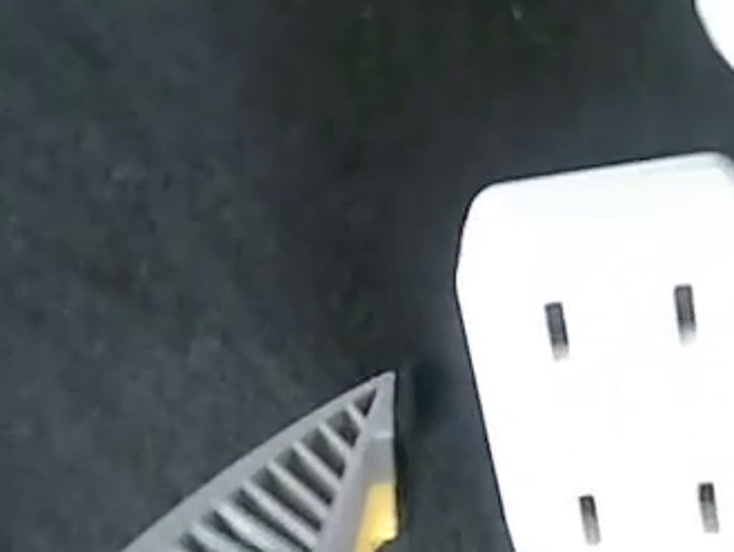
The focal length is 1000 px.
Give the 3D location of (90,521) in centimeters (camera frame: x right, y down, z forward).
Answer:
(-4.4, 4.0, 16.9)

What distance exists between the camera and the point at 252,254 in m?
0.147

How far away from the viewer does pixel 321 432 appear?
12.0 centimetres

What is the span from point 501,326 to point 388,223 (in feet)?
0.128

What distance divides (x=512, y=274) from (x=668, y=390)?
0.021 meters

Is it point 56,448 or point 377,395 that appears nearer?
point 377,395

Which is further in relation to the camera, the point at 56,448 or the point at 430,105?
the point at 56,448

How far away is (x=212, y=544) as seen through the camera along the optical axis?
0.101 metres

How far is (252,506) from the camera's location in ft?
0.349

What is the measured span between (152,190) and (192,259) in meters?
0.011

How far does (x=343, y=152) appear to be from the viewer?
0.139 meters

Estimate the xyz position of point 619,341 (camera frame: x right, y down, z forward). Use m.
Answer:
(0.026, 0.007, 0.103)

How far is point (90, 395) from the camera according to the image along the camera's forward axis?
161 millimetres

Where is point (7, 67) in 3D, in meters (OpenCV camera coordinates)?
(-0.049, -0.029, 0.146)

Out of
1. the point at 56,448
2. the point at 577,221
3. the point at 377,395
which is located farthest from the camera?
the point at 56,448

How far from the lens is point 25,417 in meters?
0.165

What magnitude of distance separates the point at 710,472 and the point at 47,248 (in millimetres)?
99

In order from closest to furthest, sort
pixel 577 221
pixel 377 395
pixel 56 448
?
pixel 577 221 → pixel 377 395 → pixel 56 448

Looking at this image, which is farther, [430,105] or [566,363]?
[430,105]

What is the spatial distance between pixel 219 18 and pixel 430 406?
0.202 ft

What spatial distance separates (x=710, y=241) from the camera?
0.097 meters

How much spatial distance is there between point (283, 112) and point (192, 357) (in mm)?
40

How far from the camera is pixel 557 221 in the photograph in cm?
10.3
